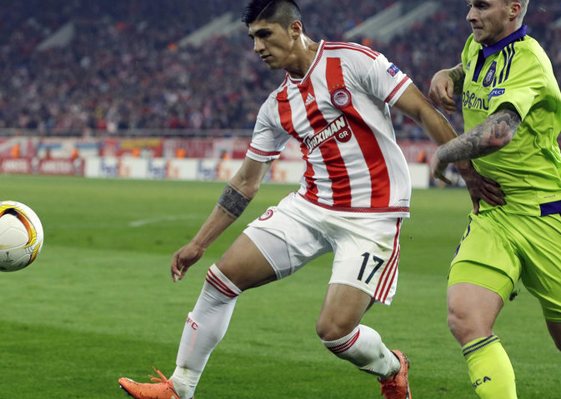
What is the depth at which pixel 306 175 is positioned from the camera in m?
5.33

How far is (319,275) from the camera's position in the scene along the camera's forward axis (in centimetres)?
1177

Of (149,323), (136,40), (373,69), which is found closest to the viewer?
(373,69)

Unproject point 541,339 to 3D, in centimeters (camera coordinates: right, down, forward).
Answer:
(193, 104, 779)

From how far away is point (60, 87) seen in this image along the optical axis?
47.6 m

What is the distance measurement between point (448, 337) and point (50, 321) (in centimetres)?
312

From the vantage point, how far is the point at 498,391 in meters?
4.18

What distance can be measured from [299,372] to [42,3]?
51.4 metres

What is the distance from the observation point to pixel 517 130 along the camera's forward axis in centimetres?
436

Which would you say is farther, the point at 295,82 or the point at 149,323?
the point at 149,323

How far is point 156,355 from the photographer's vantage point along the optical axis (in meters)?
7.07

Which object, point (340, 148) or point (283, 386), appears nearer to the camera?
point (340, 148)

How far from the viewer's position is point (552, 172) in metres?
4.60

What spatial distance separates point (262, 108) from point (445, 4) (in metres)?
38.7

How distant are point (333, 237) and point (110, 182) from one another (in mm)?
27561

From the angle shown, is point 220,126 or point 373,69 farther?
point 220,126

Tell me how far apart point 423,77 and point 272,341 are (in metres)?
30.4

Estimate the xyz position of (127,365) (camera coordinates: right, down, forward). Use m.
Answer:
(-0.97, 1.05, 6.71)

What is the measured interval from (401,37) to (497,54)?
37.9 m

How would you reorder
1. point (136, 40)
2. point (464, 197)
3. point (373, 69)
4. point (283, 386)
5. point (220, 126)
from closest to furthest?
1. point (373, 69)
2. point (283, 386)
3. point (464, 197)
4. point (220, 126)
5. point (136, 40)

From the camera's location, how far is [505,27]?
4.52 meters

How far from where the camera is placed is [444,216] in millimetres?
20046

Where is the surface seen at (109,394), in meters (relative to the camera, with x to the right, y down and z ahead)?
(-0.94, 1.08, 5.85)
